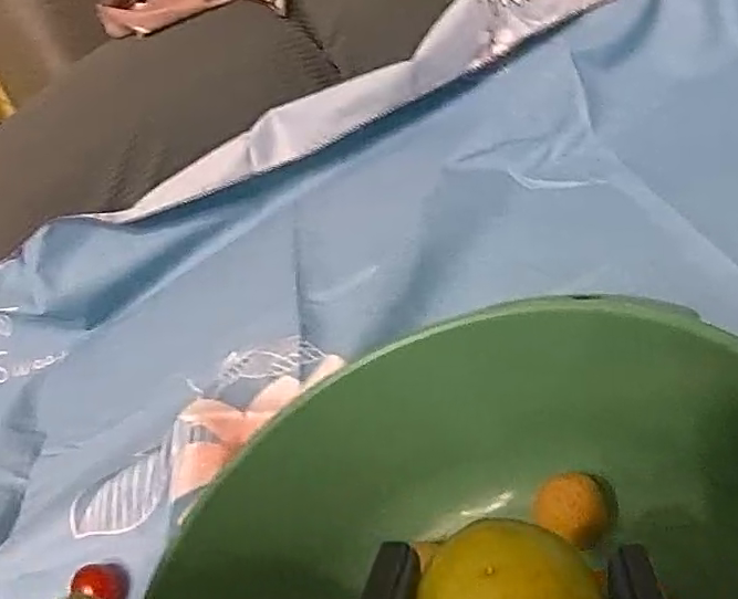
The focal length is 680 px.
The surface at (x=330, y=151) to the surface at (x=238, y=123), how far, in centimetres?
8.7 cm
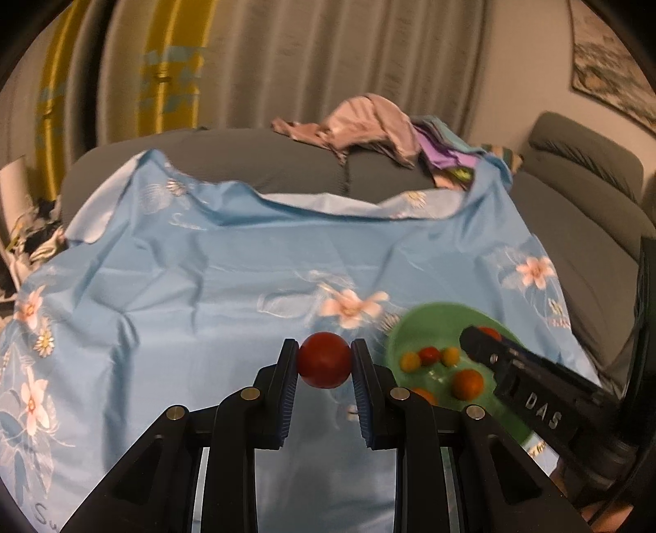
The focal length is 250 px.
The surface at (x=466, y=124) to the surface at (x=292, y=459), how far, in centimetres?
159.5 cm
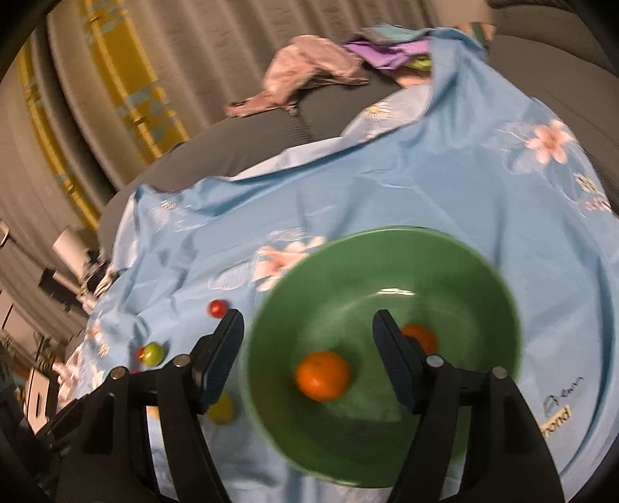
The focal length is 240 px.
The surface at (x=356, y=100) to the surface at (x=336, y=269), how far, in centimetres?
45.5 cm
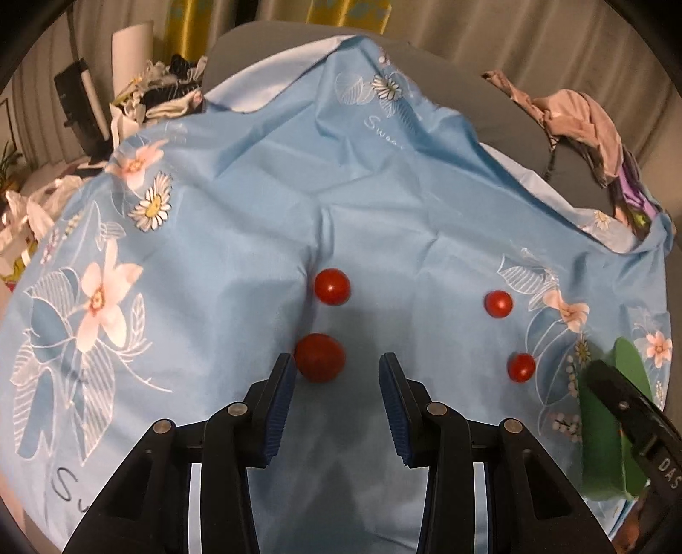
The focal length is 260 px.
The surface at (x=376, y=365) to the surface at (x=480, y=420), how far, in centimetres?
10.0 cm
